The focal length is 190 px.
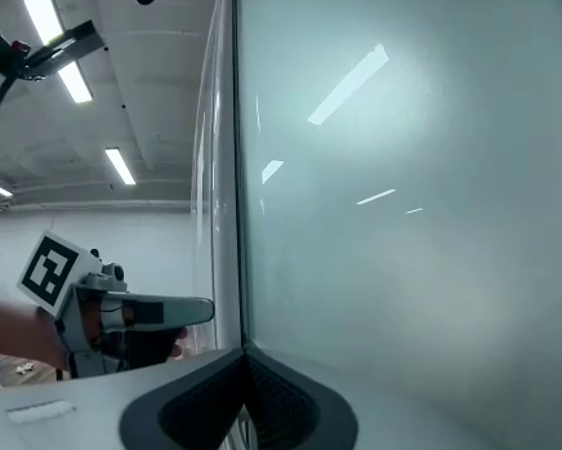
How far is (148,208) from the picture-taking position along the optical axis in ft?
13.18

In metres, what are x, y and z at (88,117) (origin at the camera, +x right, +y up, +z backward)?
(-3.445, 2.195, -2.396)

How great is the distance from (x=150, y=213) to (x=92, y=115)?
8.079 ft

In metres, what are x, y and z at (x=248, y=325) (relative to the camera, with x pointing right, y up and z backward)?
(-0.049, -0.159, -0.278)

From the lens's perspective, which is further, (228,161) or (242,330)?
(228,161)

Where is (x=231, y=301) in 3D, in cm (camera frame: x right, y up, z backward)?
(-7.3, -11.4, -27.0)

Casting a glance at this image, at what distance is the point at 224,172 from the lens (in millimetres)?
315

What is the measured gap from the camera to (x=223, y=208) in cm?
30.2

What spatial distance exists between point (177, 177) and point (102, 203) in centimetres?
198.7

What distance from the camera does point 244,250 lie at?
1.008ft

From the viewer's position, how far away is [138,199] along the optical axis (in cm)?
396.9

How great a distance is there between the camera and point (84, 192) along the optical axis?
3.42 metres

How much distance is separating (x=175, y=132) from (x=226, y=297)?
4375mm

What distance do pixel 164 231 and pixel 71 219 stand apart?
8.428ft

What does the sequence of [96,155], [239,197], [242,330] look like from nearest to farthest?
[242,330], [239,197], [96,155]

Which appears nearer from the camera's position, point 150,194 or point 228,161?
point 228,161

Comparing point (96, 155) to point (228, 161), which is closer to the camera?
point (228, 161)

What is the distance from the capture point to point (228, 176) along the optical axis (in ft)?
1.04

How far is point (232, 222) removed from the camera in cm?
30.2

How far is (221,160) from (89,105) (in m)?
4.22

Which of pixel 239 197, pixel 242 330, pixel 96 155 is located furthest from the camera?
pixel 96 155

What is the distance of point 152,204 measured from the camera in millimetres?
4050

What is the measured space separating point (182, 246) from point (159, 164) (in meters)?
2.23
